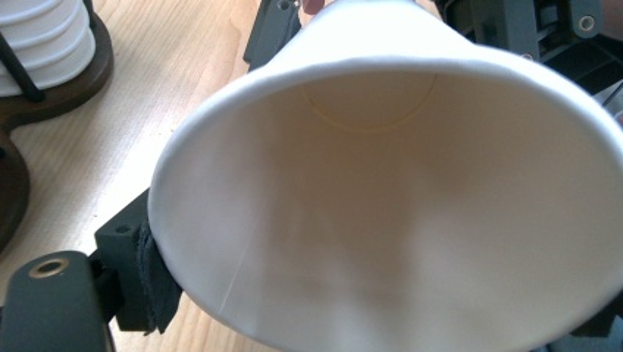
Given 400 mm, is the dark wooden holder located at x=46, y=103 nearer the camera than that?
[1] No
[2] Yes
2

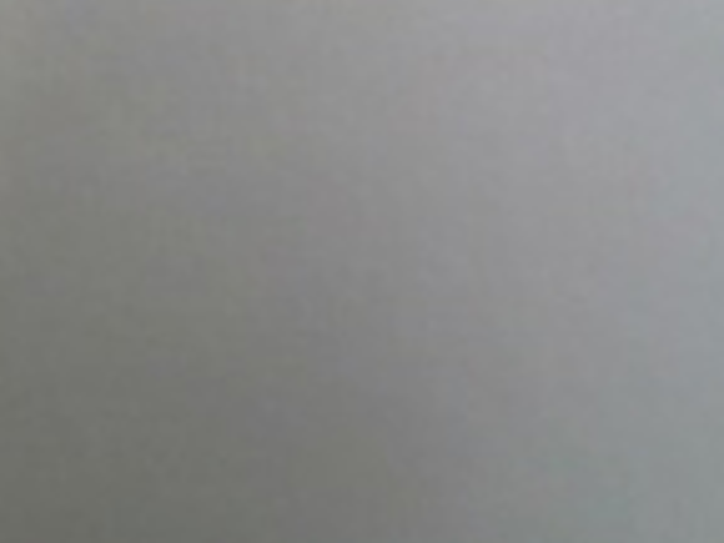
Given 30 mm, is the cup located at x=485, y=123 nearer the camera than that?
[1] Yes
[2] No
2

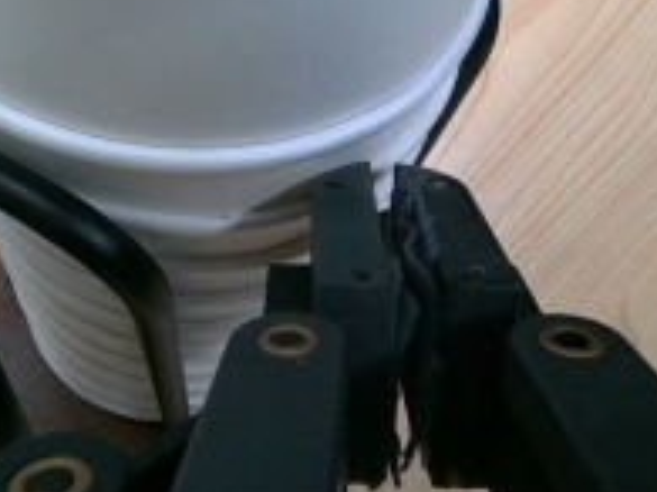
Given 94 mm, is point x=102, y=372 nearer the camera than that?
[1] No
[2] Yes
1

